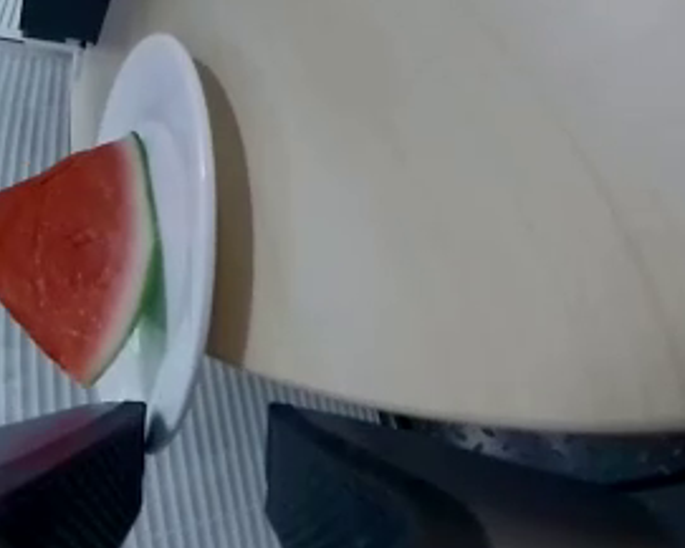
[request] Next, the distance between the spot at pixel (117, 501) and the spot at pixel (24, 34). I need it in m. Just the number.
[reply] 0.361
[request] Next, the distance between the spot at pixel (102, 49) and the spot at pixel (355, 465). I need it in m. Just the number.
[reply] 0.351
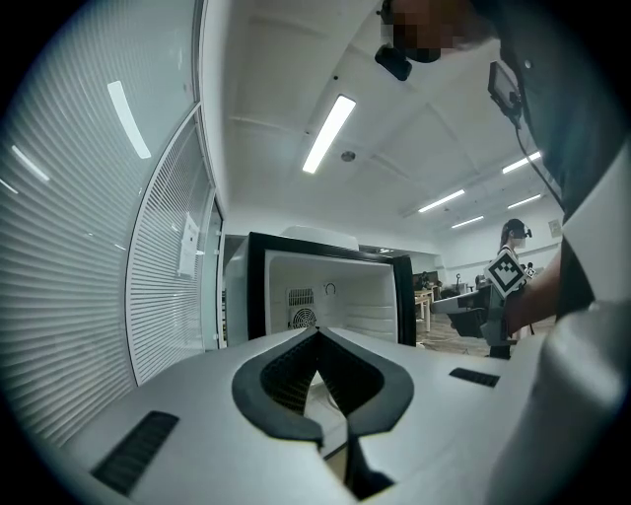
[request] Next, the distance between the fridge near (331, 296) and the spot at pixel (404, 140). I need it in m. Just the number.
[reply] 3.192
[request] Next, the distance between the spot at pixel (259, 162) and the spot at pixel (375, 359). I need it in m. Just the number.
[reply] 3.195
